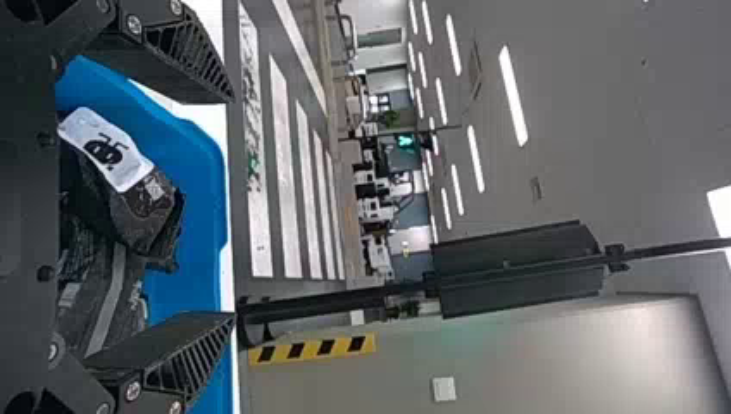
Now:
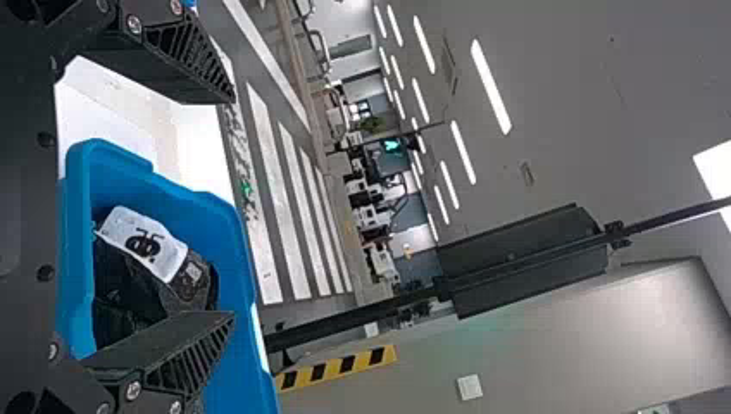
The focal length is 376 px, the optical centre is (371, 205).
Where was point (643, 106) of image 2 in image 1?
[665, 135]
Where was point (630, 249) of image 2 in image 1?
[627, 275]
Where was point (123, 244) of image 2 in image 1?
[81, 145]
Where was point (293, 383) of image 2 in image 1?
[270, 358]
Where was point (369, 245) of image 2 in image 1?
[368, 238]
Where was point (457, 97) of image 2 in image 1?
[478, 103]
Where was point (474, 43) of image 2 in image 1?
[504, 51]
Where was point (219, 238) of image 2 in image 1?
[198, 175]
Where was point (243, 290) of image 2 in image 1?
[214, 233]
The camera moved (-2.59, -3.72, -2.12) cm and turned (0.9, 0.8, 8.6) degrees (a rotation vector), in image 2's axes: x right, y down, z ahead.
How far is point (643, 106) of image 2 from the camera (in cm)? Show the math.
Same point in image 1: (665, 135)
Lens distortion: small
Without the rotation = (665, 135) rotated by (-0.9, -0.8, -8.6) degrees = (643, 100)
Parallax in y = 100 - 106 = -6 px, too small to triangulate
Estimated depth ≈ 236.0 cm
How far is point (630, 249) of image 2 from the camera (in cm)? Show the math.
Same point in image 1: (627, 275)
Lens distortion: small
Without the rotation = (627, 275) rotated by (-0.9, -0.8, -8.6) degrees = (628, 242)
Parallax in y = 242 - 249 = -7 px, too small to triangulate
Estimated depth ≈ 283.2 cm
